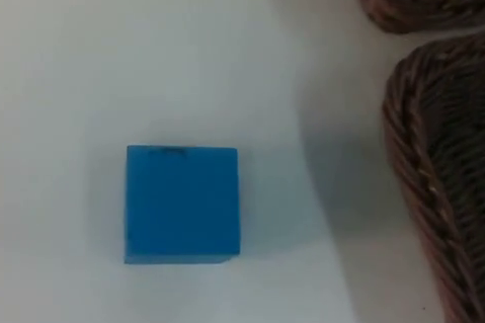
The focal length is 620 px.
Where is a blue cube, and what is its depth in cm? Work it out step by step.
Pixel: (181, 187)
Opposite edges: (126, 205), (238, 205)
Span in pixels = 238 − 126 = 112 px
Physical span ≈ 4.9 cm
Depth = focal length × physical span / span in pixels = 620 × 4.9 / 112 = 27.1 cm
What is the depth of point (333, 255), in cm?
32.6
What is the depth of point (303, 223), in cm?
32.7
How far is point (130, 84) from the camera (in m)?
0.329
